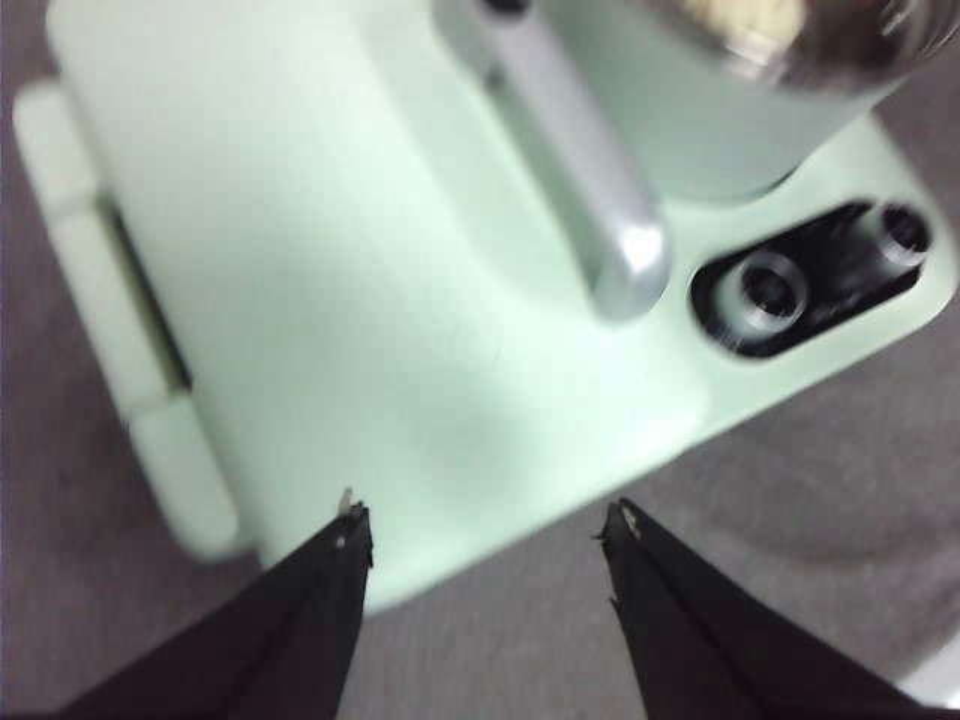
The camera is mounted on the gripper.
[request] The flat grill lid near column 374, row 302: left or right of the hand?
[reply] left
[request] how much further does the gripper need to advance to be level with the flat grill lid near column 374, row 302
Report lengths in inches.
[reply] around 4.6 in
